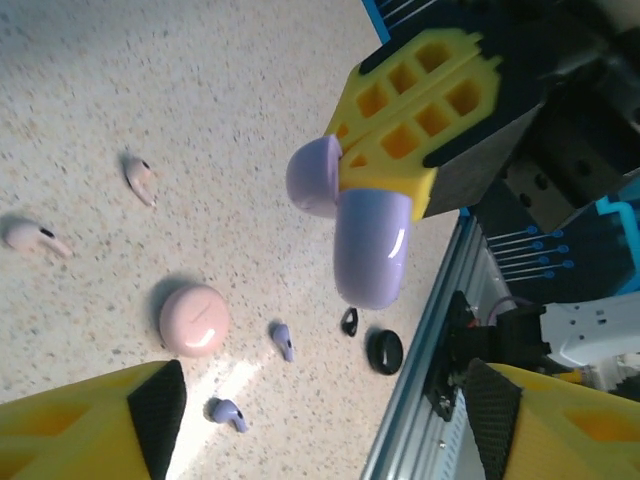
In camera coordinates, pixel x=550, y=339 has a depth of 44.7 cm.
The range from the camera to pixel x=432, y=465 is 46.8 cm.
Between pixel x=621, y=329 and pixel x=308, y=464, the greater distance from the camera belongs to pixel x=621, y=329.
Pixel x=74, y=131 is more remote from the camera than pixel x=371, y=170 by 11.6 cm.
